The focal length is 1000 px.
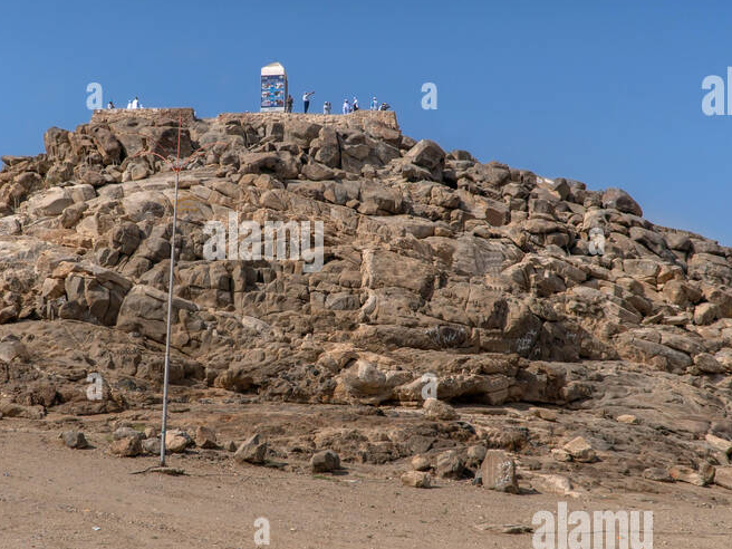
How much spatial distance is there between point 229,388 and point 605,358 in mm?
11759

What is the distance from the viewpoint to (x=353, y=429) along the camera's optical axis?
76.9ft

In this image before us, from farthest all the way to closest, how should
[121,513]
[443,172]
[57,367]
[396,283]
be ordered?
[443,172]
[396,283]
[57,367]
[121,513]

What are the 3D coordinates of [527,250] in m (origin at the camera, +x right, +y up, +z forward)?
(5.62, 0.84, 35.83)

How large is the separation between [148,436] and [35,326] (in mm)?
5783

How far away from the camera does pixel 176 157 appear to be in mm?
38143

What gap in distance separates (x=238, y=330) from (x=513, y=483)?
9235 millimetres

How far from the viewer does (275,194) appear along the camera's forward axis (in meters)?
33.6

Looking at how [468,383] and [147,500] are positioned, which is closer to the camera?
[147,500]

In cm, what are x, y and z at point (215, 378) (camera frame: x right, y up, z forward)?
(-389, -270, 2551)

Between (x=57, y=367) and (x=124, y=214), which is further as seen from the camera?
(x=124, y=214)

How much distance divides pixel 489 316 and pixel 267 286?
20.8ft

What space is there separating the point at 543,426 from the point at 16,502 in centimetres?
1372

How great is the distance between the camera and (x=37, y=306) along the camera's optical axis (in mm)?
25954

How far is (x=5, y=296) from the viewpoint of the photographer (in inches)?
1035

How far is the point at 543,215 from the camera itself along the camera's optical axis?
130 ft

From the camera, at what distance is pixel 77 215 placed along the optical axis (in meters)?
32.0

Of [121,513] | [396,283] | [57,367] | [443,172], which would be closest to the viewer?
[121,513]

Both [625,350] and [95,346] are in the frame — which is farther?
[625,350]

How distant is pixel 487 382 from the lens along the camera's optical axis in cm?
2628

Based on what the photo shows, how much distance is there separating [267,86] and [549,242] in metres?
16.9

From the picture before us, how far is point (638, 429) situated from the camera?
2594cm

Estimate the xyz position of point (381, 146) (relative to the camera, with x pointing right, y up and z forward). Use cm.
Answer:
(59, 533, 4200)
